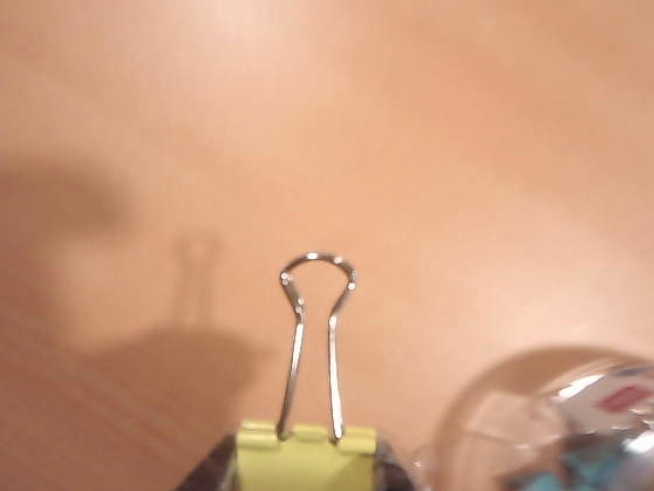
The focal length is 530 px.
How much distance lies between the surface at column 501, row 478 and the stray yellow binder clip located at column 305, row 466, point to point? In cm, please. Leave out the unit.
11.4
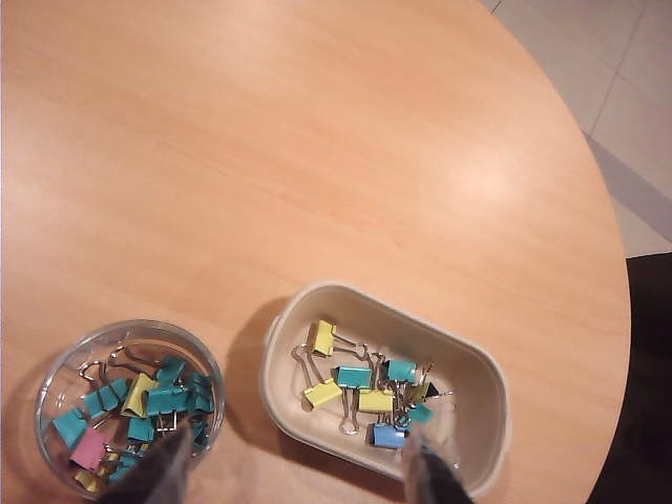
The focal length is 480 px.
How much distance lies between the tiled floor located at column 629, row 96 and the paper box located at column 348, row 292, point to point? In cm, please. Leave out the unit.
193.4
